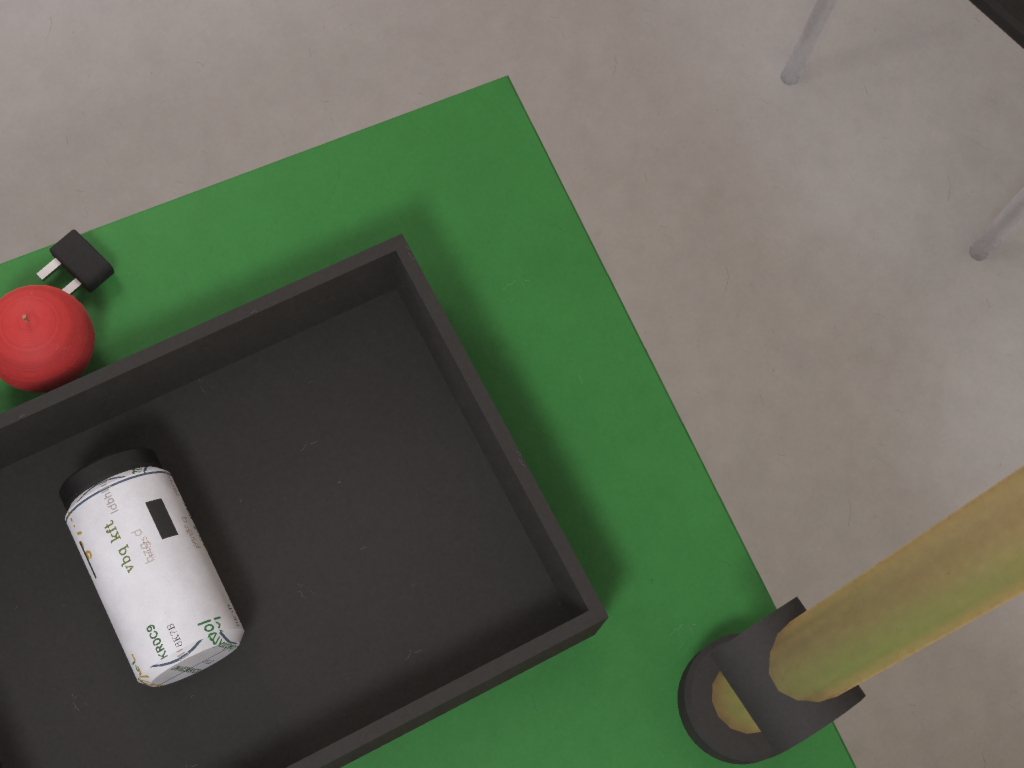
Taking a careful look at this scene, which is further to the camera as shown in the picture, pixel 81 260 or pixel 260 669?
pixel 81 260

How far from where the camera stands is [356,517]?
3.514 feet

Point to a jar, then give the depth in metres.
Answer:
[149,566], 0.976 metres

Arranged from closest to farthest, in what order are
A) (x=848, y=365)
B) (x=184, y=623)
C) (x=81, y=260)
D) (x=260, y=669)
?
(x=184, y=623)
(x=260, y=669)
(x=81, y=260)
(x=848, y=365)

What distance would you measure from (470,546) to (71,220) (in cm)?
126.1

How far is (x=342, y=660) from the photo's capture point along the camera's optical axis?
1.04m

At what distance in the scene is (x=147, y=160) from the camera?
216.9 centimetres

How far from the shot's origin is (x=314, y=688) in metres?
1.03

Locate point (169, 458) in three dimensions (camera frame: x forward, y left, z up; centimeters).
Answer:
(107.5, 24.1, -5.2)

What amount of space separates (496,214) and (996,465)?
1.20 m

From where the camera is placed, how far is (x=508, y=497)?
1078mm

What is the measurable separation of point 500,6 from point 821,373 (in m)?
0.73

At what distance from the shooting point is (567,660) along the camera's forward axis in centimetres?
105.3

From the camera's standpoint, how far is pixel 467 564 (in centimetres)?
106.6

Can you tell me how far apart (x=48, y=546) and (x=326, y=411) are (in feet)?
0.69

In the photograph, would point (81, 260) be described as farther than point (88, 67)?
No

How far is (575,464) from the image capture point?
3.599 ft

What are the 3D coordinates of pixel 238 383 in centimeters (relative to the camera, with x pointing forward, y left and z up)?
(109.5, 19.6, 0.0)
